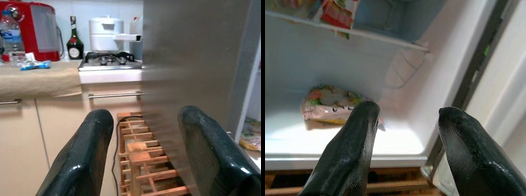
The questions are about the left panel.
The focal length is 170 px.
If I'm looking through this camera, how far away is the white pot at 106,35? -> About 820 mm from the camera.
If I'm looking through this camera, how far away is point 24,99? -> About 572 mm from the camera.
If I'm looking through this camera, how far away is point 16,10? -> About 725 mm from the camera.
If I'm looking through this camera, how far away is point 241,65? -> About 193 mm from the camera.
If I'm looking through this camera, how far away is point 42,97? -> About 578 mm from the camera.
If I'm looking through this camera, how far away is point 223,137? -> About 66 mm from the camera.
